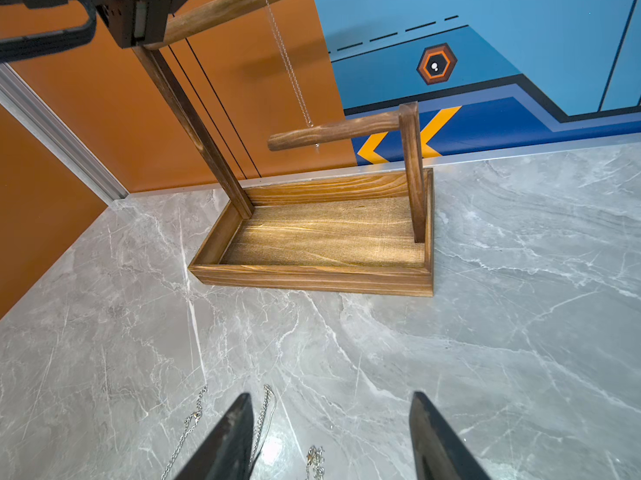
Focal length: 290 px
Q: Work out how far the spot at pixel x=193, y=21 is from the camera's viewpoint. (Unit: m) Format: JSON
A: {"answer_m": 0.283}
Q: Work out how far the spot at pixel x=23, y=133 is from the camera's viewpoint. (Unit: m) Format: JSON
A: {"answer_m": 0.608}
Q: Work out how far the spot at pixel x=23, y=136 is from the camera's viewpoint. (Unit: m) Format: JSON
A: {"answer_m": 0.608}
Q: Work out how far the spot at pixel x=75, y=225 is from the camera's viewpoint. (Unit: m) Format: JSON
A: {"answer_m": 0.676}
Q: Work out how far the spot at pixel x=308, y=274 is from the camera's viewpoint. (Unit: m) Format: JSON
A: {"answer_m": 0.327}
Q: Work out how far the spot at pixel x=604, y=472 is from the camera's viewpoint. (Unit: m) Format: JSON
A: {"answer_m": 0.177}
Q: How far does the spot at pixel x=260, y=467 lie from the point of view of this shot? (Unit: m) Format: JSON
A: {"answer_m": 0.247}
